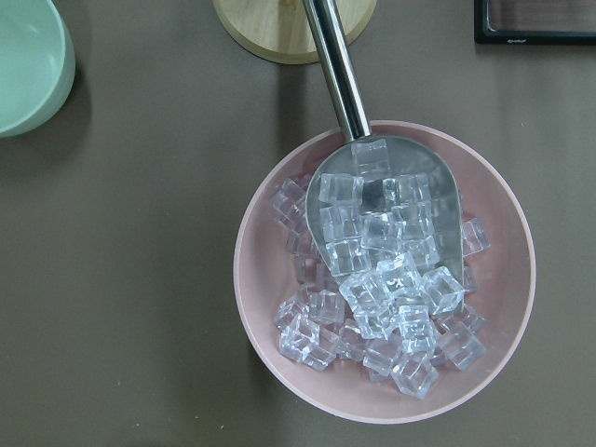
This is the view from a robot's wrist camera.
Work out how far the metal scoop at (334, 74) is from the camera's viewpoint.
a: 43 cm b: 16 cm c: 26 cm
c
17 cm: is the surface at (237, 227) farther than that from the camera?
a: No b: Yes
b
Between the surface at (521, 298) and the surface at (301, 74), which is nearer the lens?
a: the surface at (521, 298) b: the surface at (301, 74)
a
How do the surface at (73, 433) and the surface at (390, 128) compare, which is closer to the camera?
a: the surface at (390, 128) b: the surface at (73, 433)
a
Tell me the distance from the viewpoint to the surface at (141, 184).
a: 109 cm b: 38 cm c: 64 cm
b
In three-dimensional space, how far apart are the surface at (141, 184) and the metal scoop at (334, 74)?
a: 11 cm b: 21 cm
b
